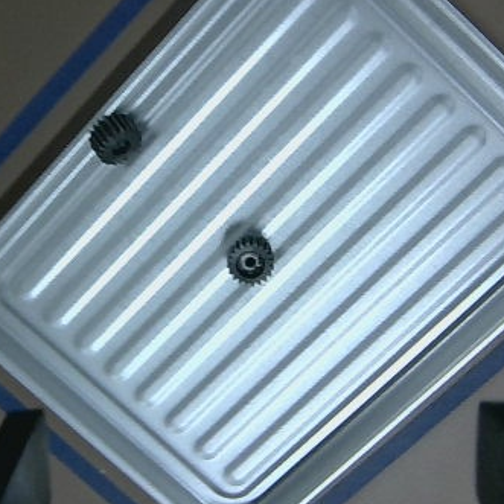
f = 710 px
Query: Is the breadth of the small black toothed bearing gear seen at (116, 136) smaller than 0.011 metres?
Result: Nope
